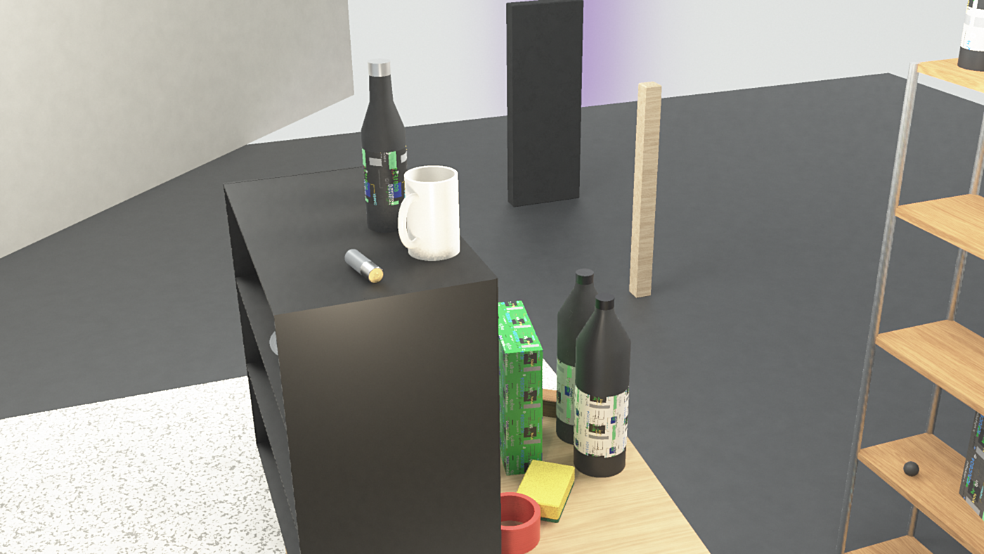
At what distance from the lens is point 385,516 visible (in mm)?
1397

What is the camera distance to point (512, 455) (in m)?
1.744

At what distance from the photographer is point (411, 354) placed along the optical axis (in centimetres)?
131.4

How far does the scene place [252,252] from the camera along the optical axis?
1.403m

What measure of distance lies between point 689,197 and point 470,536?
3846 millimetres

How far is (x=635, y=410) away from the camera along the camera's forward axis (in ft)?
11.031

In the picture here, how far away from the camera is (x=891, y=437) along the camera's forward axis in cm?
320.0

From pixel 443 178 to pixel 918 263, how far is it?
137.37 inches

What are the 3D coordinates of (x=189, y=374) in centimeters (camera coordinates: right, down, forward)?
(-103.3, 33.2, 361.2)

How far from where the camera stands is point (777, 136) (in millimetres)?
5991

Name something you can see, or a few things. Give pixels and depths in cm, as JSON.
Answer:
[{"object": "sponge", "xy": [548, 487], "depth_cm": 167.3}, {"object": "battery", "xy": [364, 266], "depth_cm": 131.0}]

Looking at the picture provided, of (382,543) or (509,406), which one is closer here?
(382,543)

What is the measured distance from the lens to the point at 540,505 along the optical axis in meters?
1.638

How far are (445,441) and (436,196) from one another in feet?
1.054

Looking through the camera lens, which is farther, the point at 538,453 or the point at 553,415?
the point at 553,415

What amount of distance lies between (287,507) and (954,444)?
2263 mm

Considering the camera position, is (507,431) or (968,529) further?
(968,529)

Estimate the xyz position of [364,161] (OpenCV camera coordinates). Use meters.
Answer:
(-0.173, -0.156, 1.430)
